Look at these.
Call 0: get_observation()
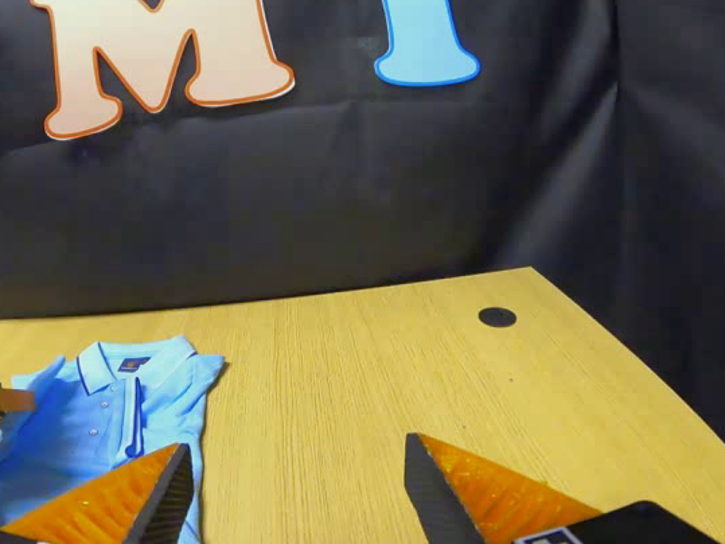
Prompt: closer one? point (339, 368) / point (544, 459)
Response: Point (544, 459).

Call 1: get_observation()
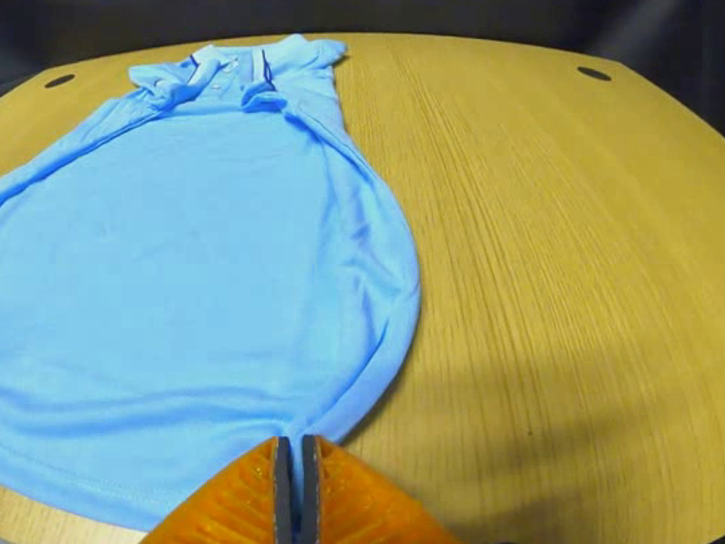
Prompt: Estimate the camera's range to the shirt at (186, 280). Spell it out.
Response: Two hundred three millimetres.

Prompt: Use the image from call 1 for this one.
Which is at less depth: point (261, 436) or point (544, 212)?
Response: Point (261, 436).

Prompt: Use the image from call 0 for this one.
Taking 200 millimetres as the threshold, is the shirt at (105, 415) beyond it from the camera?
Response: Yes.

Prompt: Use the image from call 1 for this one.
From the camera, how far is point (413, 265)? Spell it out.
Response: Two hundred eleven millimetres.

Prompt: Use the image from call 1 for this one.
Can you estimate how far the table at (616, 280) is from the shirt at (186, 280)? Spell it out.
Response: Two hundred thirty-five millimetres.

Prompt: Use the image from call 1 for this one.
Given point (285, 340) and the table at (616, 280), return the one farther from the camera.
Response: The table at (616, 280).

